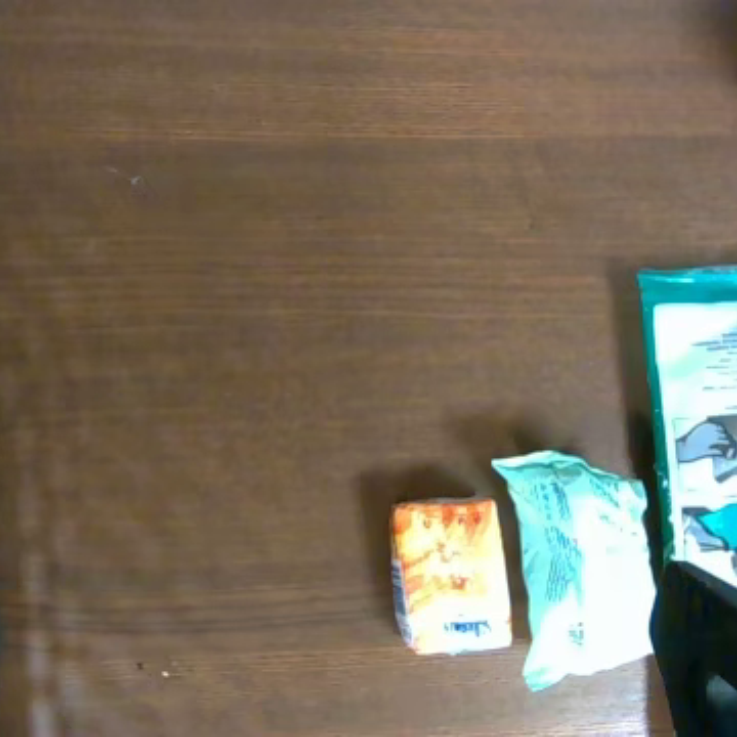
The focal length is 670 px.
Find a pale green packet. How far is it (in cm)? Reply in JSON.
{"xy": [580, 504], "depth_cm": 32.2}
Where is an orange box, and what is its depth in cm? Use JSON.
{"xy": [447, 553], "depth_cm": 33.5}
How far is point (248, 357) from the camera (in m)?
0.363
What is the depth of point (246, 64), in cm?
37.6
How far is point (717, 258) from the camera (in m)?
0.382
